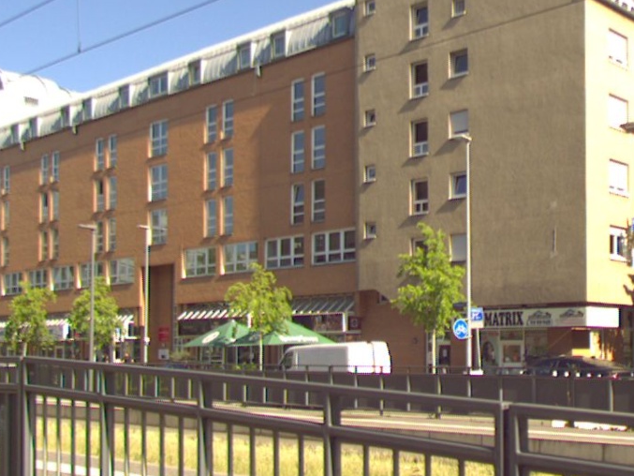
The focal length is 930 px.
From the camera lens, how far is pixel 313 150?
50.8 m

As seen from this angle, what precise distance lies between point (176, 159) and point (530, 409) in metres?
46.6

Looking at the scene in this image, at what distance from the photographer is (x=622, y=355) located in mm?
41275

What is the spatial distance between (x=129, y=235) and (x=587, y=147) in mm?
34613

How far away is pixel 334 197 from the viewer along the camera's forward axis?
48.9 meters

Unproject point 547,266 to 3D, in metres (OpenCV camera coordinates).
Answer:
(9.61, 1.13, 38.18)

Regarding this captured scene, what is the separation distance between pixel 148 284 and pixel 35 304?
6999mm

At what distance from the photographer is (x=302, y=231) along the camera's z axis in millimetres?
50511

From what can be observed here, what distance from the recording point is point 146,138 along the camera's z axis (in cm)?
6223

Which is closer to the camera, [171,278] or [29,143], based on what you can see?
[171,278]

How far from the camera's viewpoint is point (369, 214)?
151ft

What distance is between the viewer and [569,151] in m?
37.9

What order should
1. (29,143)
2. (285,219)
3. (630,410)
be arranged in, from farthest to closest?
1. (29,143)
2. (285,219)
3. (630,410)

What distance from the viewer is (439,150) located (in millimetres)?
42918

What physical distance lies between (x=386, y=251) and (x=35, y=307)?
84.8 ft

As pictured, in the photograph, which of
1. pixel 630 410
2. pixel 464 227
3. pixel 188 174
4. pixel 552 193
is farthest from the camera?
pixel 188 174

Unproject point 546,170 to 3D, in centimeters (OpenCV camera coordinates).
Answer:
(963, -276, 3867)

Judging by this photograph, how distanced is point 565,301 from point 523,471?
27.1 metres

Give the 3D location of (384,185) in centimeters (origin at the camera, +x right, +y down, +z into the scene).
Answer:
(334, -245, 4537)

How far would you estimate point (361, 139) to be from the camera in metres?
46.8

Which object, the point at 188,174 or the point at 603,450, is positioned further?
the point at 188,174

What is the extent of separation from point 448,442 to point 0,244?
6845 cm

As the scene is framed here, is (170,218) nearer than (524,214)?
No
